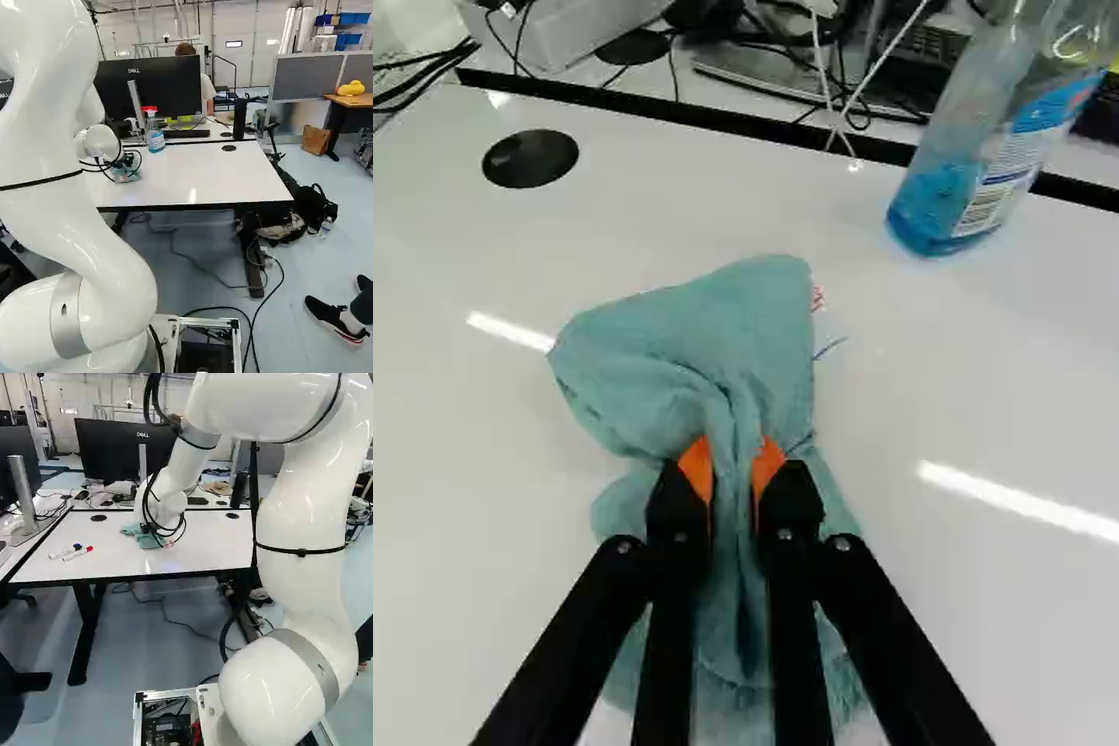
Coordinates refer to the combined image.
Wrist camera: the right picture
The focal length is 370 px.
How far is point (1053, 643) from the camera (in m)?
0.179
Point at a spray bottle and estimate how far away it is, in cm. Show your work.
Location: (995, 149)
Endpoints: (944, 87), (1053, 146)
Size in pixels = √((1053 − 944)² + (146 − 87)²) = 124 px
True size ≈ 7.8 cm
Depth = focal length × true size / size in pixels = 370 × 7.8 / 124 = 23.3 cm
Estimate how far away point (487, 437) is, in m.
0.227
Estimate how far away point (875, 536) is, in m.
0.202
